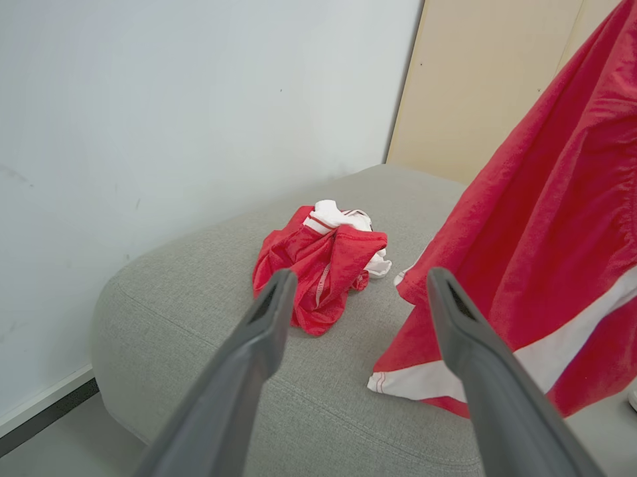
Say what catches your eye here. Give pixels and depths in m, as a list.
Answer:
- crumpled garment [319,264]: 0.395 m
- beige panel [492,85]: 1.207 m

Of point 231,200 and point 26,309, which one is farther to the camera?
point 231,200

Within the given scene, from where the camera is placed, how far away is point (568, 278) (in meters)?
0.20

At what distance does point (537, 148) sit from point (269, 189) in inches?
29.32

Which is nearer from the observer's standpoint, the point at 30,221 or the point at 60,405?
the point at 30,221

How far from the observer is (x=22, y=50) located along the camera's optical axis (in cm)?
39.9

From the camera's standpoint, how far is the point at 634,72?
0.571ft

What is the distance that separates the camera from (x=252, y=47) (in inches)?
27.15

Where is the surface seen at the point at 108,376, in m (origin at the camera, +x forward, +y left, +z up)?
(0.445, 0.281, -0.186)

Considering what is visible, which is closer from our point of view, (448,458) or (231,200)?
(448,458)

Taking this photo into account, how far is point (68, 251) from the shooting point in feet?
1.71

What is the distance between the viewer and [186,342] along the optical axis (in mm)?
383

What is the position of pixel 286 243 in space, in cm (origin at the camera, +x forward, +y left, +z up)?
(40.8, 3.8, -0.7)

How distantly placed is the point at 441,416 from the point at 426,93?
132.2 centimetres

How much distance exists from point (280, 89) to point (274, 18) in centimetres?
14.3

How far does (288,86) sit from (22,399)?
80.0 cm

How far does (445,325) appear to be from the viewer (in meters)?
0.08

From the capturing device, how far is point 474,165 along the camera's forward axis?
1.33 m
